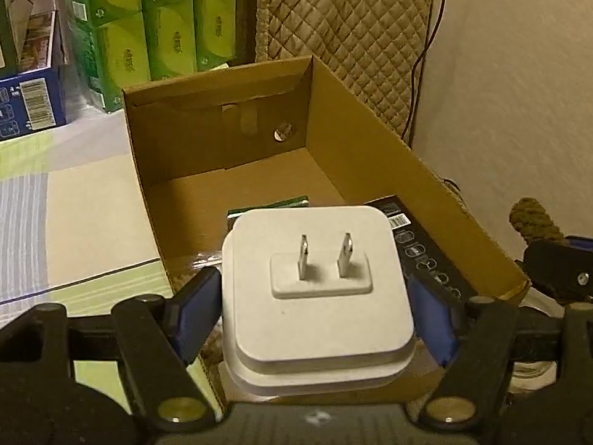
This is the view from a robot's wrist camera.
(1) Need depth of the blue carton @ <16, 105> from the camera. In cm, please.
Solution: 50.4 centimeters
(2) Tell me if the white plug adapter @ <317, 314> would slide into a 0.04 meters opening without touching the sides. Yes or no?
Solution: no
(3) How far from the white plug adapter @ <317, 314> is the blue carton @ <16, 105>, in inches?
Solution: 21.9 inches
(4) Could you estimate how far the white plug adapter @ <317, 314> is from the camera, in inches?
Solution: 5.0 inches
